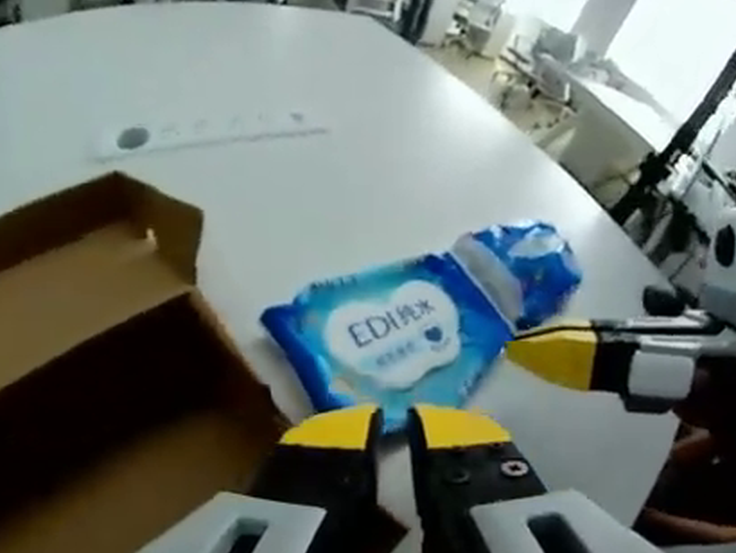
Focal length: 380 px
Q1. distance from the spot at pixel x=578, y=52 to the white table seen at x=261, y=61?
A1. 3997 mm

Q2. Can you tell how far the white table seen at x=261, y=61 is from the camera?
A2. 534 mm

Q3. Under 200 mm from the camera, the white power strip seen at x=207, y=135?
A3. No

